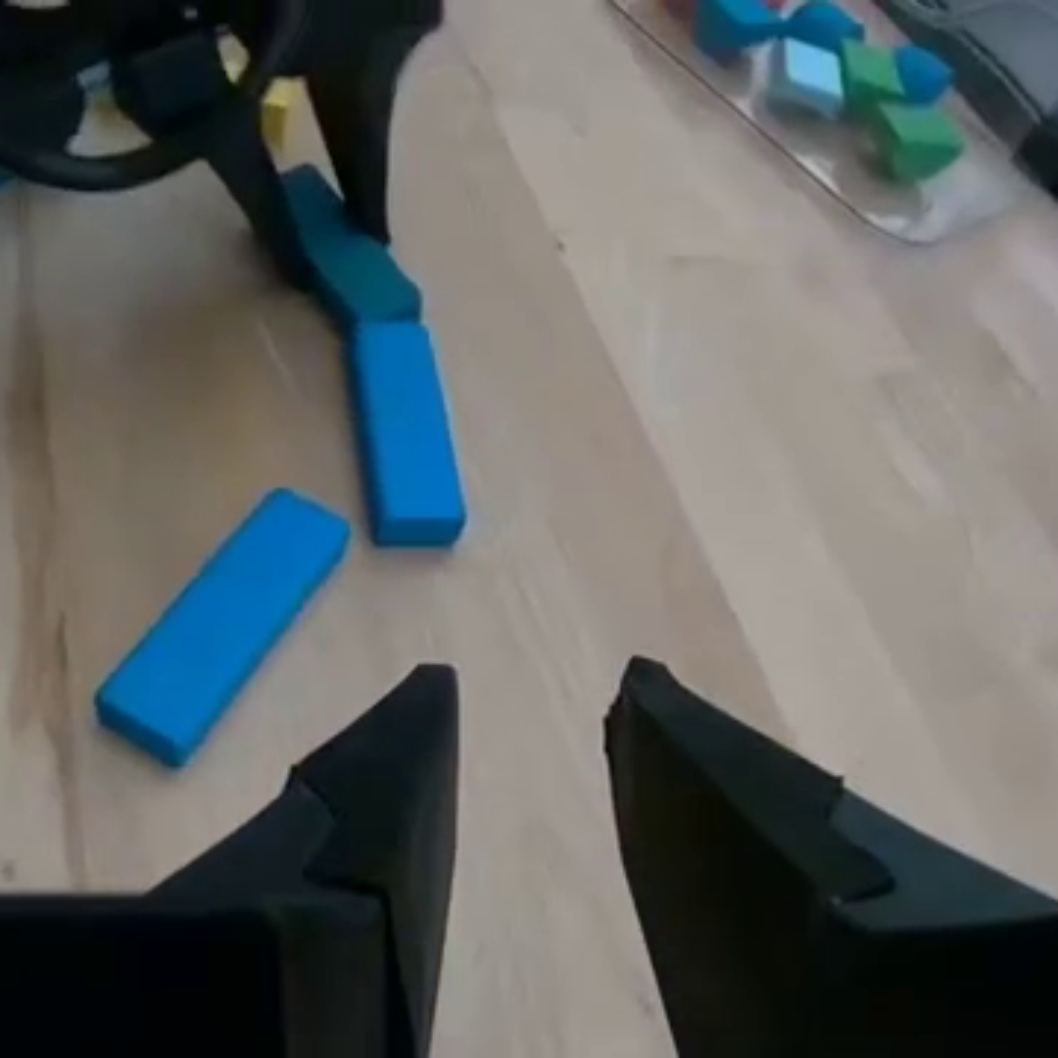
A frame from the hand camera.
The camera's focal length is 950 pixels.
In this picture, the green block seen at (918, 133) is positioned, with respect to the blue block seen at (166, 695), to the right.
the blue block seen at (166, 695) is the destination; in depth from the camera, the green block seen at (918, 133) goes closer
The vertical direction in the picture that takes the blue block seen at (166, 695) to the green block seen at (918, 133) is up.
